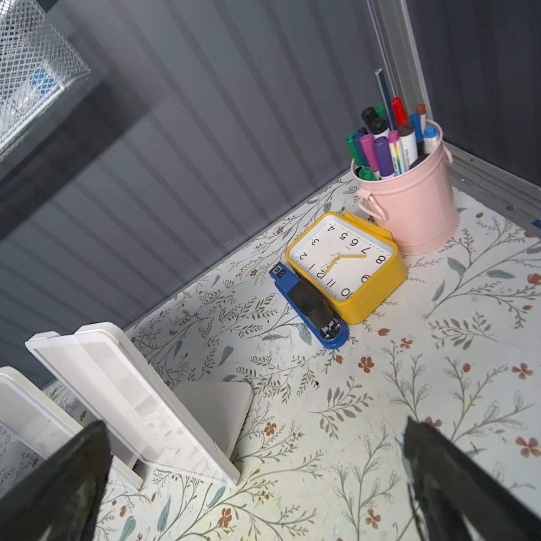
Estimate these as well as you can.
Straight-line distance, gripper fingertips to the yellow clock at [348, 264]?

About 31.8 centimetres.

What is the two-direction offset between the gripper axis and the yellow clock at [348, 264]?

Right 10.6 centimetres and down 8.5 centimetres.

